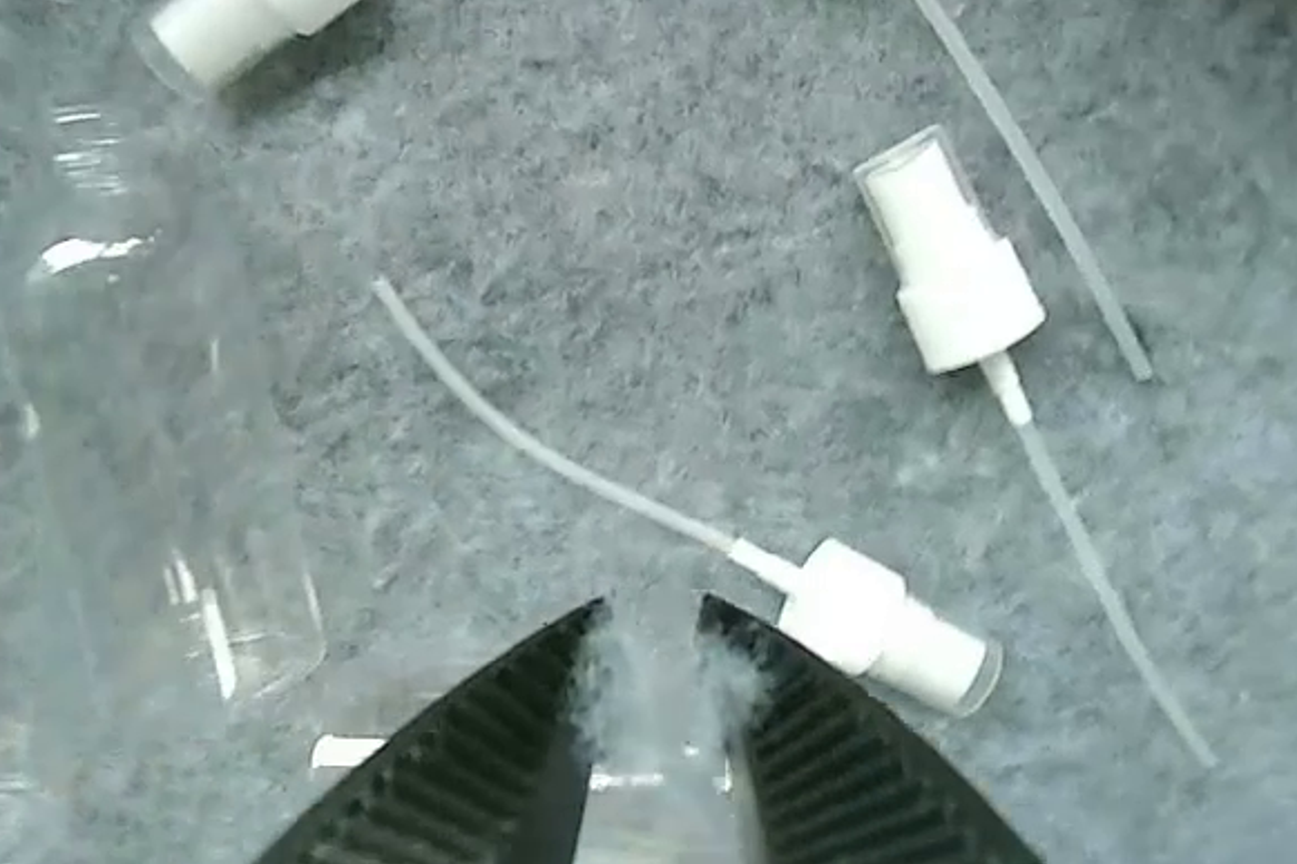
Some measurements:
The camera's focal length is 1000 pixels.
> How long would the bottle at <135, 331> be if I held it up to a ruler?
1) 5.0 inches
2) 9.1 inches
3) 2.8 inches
1)
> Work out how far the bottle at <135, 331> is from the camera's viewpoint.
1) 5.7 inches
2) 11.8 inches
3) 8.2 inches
3)
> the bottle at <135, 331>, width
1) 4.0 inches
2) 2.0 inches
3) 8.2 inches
2)
